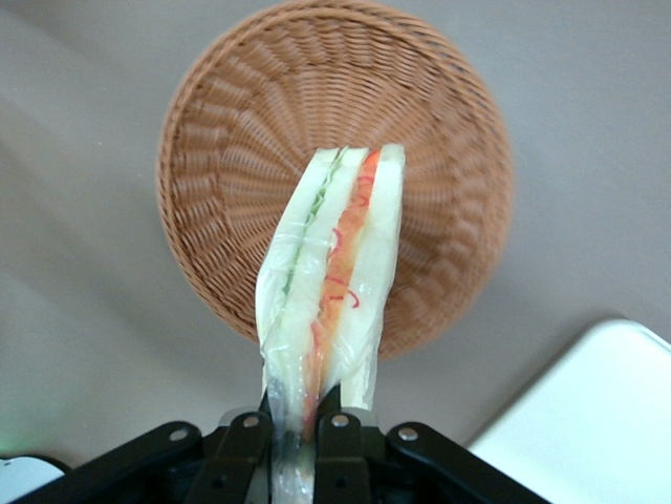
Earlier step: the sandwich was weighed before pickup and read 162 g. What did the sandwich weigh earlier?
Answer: The sandwich weighed 162 g.
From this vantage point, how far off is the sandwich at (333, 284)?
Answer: approximately 158 millimetres
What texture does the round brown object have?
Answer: A woven wicker texture
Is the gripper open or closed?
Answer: The gripper is closed on the sandwich's wrapping.
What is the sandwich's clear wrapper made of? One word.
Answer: Plastic
